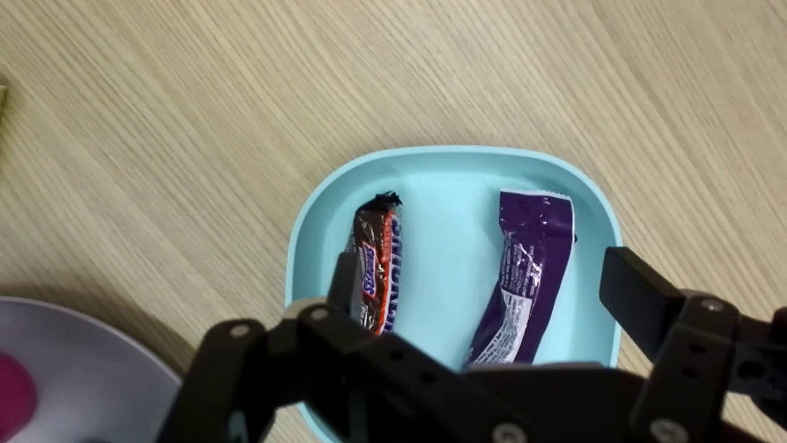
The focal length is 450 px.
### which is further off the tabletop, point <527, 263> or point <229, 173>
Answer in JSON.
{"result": "point <527, 263>"}

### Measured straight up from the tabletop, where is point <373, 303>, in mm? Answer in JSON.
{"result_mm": 22}

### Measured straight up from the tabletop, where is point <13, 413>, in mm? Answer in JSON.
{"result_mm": 20}

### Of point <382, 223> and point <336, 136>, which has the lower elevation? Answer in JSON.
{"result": "point <336, 136>"}

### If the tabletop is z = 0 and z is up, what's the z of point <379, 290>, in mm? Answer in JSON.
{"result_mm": 23}

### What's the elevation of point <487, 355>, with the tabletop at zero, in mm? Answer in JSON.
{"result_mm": 22}

